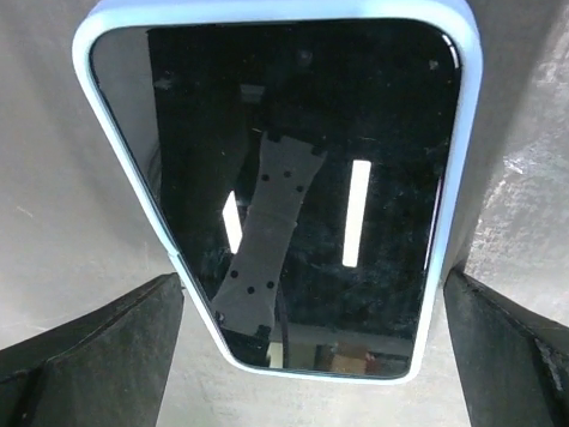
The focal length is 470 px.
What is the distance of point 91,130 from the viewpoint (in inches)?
4.61

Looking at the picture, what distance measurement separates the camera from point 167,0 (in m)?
0.083

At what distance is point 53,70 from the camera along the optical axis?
10.5 cm

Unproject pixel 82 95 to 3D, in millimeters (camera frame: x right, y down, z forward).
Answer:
(-46, -27, 109)

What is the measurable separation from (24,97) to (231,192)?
0.053m

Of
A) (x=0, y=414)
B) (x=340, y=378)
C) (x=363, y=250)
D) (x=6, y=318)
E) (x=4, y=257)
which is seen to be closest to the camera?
(x=0, y=414)

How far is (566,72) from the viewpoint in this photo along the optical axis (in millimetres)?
87

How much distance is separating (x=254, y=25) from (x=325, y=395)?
0.198 metres

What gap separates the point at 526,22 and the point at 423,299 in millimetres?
82

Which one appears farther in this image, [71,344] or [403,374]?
[403,374]

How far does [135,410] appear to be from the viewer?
113 mm

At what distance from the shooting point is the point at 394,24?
0.078m

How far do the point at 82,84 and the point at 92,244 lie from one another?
0.072 meters

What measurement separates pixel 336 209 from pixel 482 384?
0.056 meters

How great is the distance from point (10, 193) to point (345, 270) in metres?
0.101

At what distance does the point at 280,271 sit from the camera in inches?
5.42

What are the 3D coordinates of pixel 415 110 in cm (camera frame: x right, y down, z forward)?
(2.5, -2.0, 9.0)

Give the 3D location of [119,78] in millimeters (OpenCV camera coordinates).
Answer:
(-33, -27, 96)

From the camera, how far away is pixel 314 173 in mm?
107

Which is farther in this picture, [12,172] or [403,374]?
[403,374]

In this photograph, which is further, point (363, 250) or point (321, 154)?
point (363, 250)

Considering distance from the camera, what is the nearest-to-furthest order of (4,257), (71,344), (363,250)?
1. (71,344)
2. (363,250)
3. (4,257)

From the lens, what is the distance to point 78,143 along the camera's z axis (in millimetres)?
121
